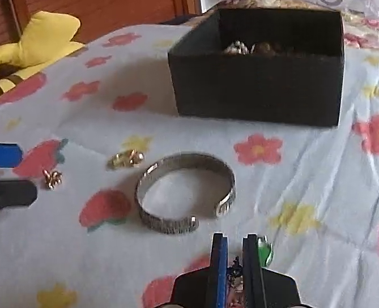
pixel (223, 62)/pixel (155, 4) farther from lens:
pixel (155, 4)
pixel (340, 5) to pixel (208, 168) depth separation:
1.599 m
pixel (91, 258) to pixel (186, 244) straight line:
0.055 m
closer to camera (pixel (171, 173) vs pixel (186, 244)):
pixel (186, 244)
pixel (223, 62) to pixel (340, 5) straight line:
1.994 m
distance camera to pixel (91, 258):
0.186 m
point-to-point distance pixel (155, 4)–pixel (208, 168):
1.195 m
